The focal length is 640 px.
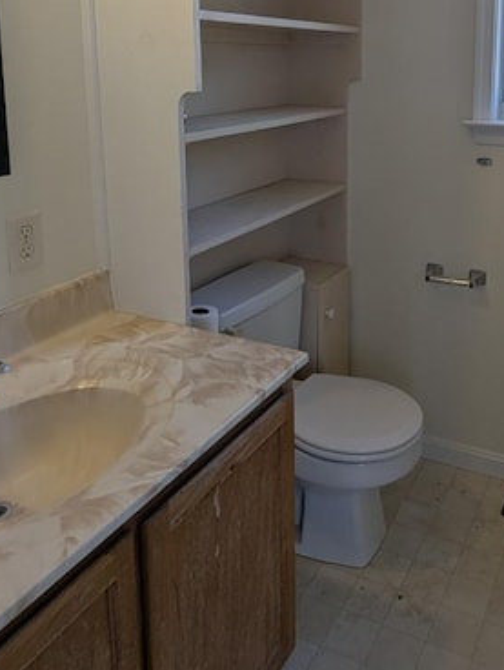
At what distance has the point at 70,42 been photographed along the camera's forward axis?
57.6 inches

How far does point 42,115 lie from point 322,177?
109 cm

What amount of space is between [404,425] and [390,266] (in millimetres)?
612

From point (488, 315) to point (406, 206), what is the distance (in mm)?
468

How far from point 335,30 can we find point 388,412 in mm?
1197

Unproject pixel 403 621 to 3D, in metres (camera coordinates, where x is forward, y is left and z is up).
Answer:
(1.90, -0.42, -0.72)

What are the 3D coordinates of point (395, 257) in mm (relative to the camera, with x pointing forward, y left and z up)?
(2256, -516, 276)

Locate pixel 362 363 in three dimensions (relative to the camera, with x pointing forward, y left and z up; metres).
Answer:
(2.51, -0.43, -0.09)

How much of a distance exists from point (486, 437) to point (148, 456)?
5.04 feet

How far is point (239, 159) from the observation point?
2.13m

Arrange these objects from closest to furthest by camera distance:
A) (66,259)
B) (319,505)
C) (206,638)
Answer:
(206,638), (66,259), (319,505)

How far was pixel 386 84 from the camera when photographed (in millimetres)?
2025

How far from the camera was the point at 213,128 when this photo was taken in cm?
161

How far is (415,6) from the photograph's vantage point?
1.86m

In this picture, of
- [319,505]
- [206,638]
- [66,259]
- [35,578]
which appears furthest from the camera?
[319,505]

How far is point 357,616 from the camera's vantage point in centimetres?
193

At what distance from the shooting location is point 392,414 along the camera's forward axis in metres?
1.96

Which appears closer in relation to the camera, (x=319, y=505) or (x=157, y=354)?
(x=157, y=354)

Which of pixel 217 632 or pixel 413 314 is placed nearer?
pixel 217 632

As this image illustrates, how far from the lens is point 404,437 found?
1881mm

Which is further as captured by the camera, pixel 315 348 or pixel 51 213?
pixel 315 348

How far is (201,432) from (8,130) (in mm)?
761

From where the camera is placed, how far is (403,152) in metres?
2.09
